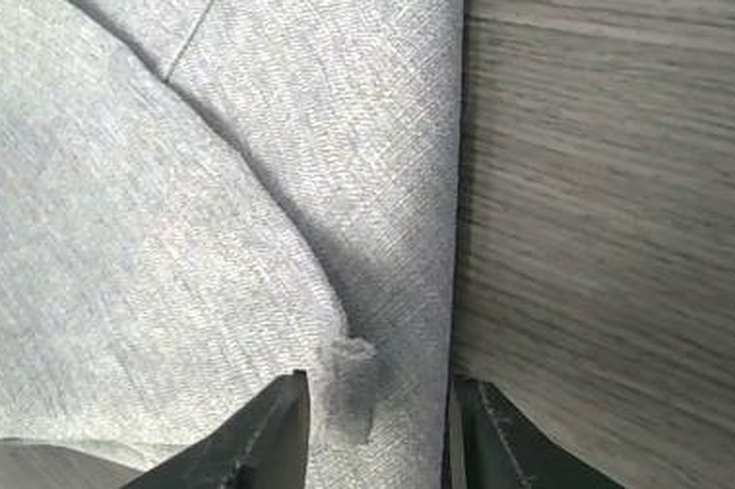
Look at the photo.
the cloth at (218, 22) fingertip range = 13.0 cm
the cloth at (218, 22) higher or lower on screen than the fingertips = higher
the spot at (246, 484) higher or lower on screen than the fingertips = lower
